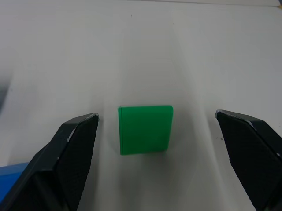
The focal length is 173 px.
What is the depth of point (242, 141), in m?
0.075
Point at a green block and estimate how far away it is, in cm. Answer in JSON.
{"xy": [145, 128], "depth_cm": 10.0}
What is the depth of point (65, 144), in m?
0.062
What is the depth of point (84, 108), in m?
0.125
